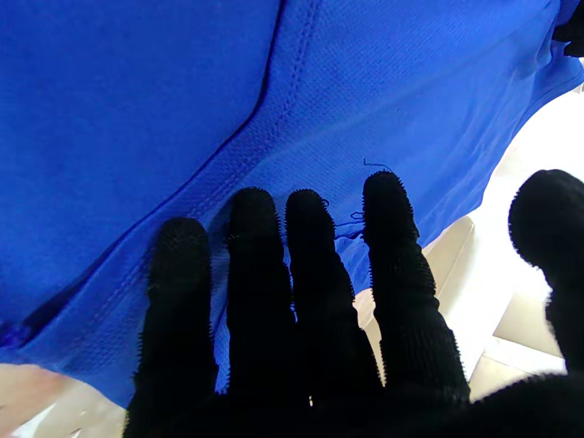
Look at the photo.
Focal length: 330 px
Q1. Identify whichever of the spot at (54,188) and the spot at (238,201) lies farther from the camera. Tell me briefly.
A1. The spot at (238,201).

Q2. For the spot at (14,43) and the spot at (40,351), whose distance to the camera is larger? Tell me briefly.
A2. The spot at (40,351) lies farther out.

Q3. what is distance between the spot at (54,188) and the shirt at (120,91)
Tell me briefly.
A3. I get 1.2in.

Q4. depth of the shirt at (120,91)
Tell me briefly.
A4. Maybe 3.7in.

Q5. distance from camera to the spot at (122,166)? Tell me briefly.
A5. The camera is 4.1in from the spot at (122,166).

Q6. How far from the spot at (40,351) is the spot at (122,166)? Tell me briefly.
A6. It comes to 2.5in.

